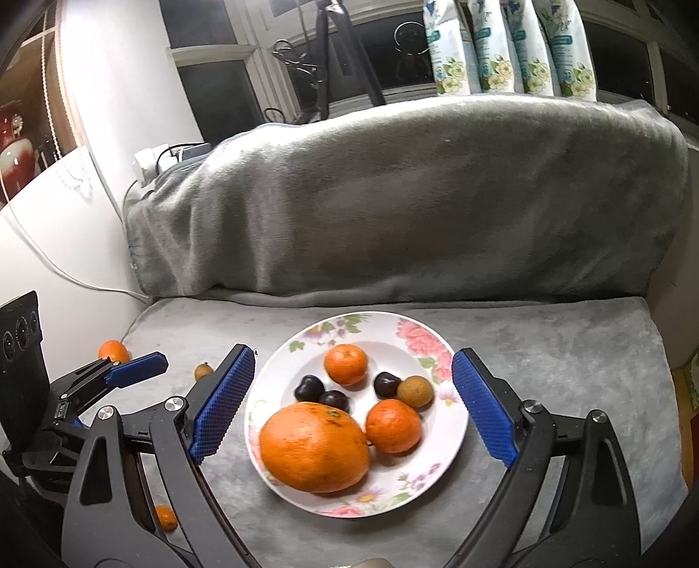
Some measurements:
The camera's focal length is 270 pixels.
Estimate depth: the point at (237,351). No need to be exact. approx. 4 in
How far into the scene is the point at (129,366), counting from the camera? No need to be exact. approx. 6 in
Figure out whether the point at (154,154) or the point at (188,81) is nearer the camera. the point at (154,154)
